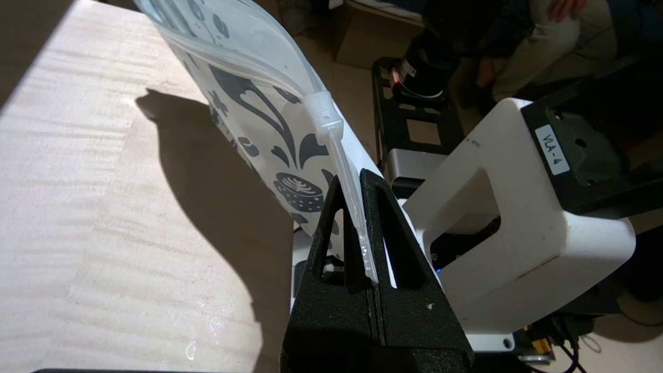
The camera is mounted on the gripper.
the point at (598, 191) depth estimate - 21.6 cm
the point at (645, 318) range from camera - 131.3 cm
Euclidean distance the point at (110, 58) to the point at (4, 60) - 6.8 cm
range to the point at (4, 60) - 25.6 cm
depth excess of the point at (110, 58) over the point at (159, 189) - 4.6 cm
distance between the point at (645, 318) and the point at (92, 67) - 181.8 cm
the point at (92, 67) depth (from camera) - 27.6 cm
